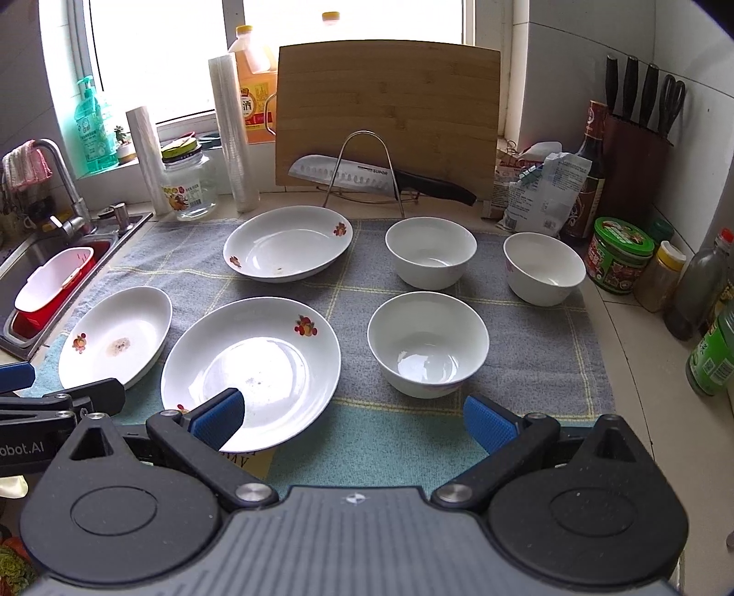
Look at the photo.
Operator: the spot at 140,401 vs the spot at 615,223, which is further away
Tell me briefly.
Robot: The farther one is the spot at 615,223.
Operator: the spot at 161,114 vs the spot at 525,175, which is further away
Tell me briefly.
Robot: The farther one is the spot at 161,114.
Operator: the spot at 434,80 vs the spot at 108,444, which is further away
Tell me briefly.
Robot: The farther one is the spot at 434,80.
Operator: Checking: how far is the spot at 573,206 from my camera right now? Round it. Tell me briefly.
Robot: Close to 17 inches.
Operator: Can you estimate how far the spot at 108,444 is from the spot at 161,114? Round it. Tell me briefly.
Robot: Close to 37 inches.
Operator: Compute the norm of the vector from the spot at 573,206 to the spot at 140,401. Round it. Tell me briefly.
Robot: Roughly 26 inches in a straight line.
